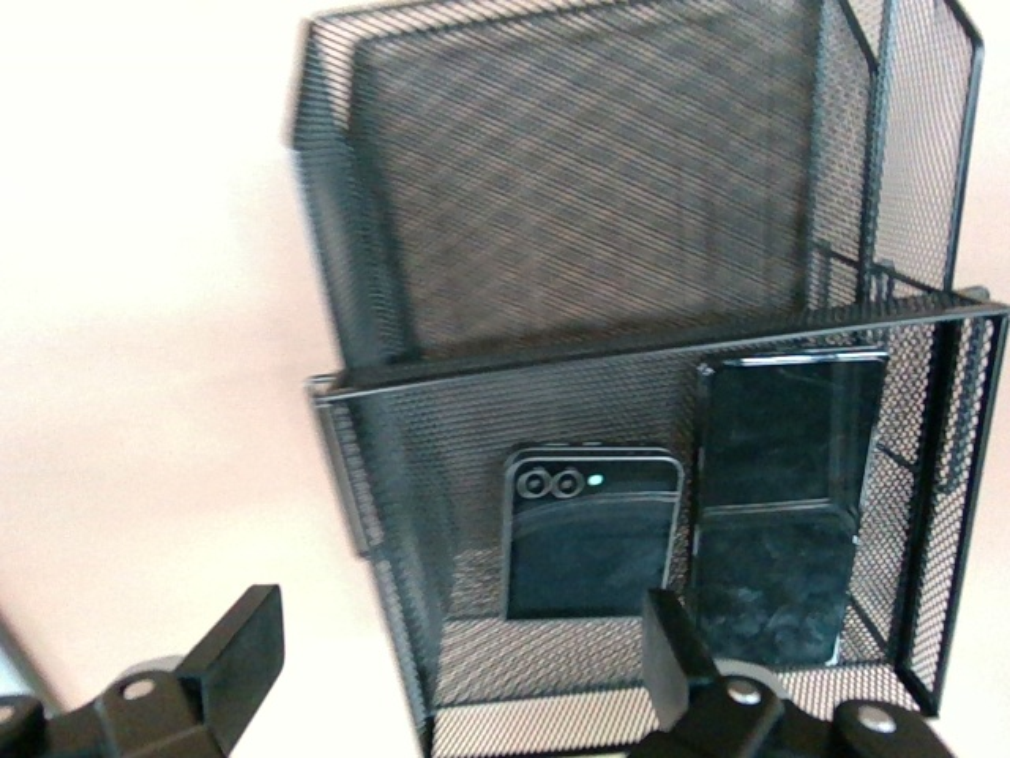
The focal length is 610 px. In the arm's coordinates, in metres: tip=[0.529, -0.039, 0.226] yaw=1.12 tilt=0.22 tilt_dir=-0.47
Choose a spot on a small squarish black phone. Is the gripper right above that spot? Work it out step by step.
Small squarish black phone: at (592, 534)
Spot straight below the gripper: (481, 444)
Gap right in the picture ≈ 0.046 m
Gap up in the picture ≈ -0.035 m
Picture right, in the arm's axes = (cos(yaw), sin(yaw)) = (cos(1.12), sin(1.12)) = (0.436, 0.900)
Picture up, in the arm's axes = (-sin(yaw), cos(yaw)) = (-0.900, 0.436)
Move = gap right * picture right + gap up * picture up = 0.046 * (0.436, 0.900) + (-0.035) * (-0.900, 0.436) = (0.052, 0.026) m
Goal = tip + move = (0.529, -0.039) + (0.052, 0.026) = (0.581, -0.013) m
Length of the move = sqrt(0.052^2 + 0.026^2) = 0.058 m
Lined up (within 0.02 m)? 0.058 >= 0.02, so no
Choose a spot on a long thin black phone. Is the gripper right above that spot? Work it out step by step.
Long thin black phone: at (788, 498)
Spot straight below the gripper: (481, 444)
Gap right in the picture ≈ 0.130 m
Gap up in the picture ≈ -0.023 m
Picture right, in the arm's axes = (cos(yaw), sin(yaw)) = (cos(1.12), sin(1.12)) = (0.436, 0.900)
Picture up, in the arm's axes = (-sin(yaw), cos(yaw)) = (-0.900, 0.436)
Move = gap right * picture right + gap up * picture up = 0.130 * (0.436, 0.900) + (-0.023) * (-0.900, 0.436) = (0.077, 0.107) m
Goal = tip + move = (0.529, -0.039) + (0.077, 0.107) = (0.606, 0.068) m
Length of the move = sqrt(0.077^2 + 0.107^2) = 0.132 m
Lined up (within 0.02 m)? 0.132 >= 0.02, so no
